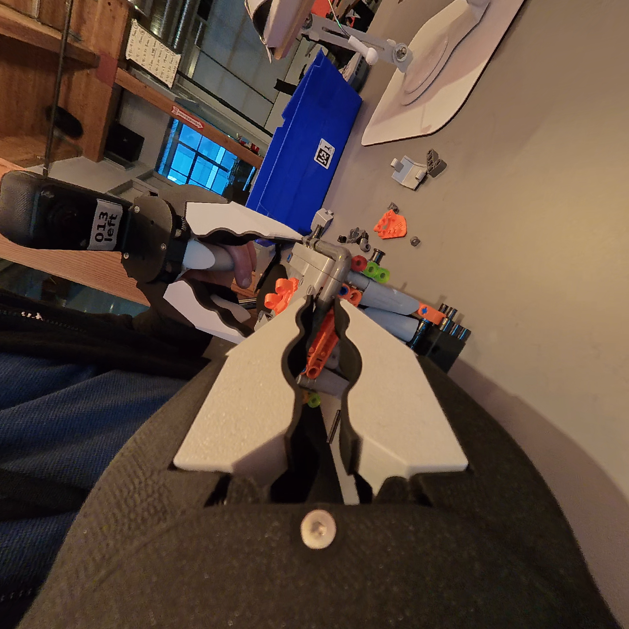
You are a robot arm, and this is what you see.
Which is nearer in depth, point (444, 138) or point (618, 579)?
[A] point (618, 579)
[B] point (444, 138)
[A] point (618, 579)
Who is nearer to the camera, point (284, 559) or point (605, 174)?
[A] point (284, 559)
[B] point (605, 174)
[A] point (284, 559)
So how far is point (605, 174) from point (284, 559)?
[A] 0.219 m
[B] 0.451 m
[A] 0.219 m
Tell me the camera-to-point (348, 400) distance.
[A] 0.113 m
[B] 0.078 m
[B] 0.078 m
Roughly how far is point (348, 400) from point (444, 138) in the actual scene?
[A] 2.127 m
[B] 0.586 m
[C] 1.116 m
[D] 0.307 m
[D] 0.307 m
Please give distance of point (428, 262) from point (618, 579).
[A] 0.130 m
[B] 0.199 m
[B] 0.199 m
